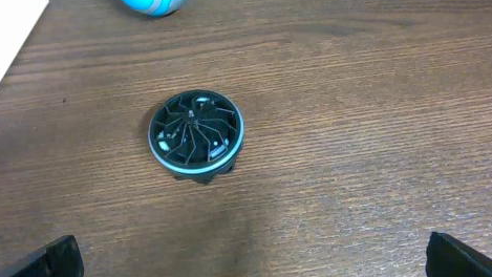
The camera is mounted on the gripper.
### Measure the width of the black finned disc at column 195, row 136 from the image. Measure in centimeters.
5.2cm

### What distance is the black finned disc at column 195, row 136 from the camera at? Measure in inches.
7.3in

